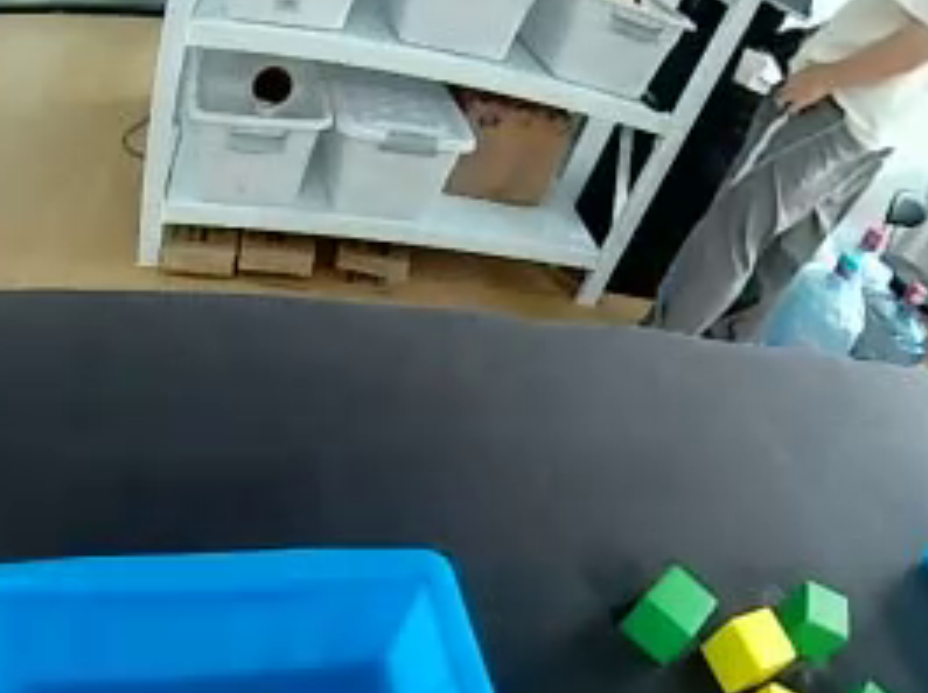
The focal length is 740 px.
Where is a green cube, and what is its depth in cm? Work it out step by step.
Location: (670, 610)
Edge pixels: (639, 646), (701, 584)
Size in the image = √((701 − 639)² + (646 − 584)²) = 88 px
Physical size ≈ 4.3 cm
Distance = focal length × physical size / size in the image = 740 × 4.3 / 88 = 36.2 cm
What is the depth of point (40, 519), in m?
0.262
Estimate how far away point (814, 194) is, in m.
1.317
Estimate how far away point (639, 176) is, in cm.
166.5
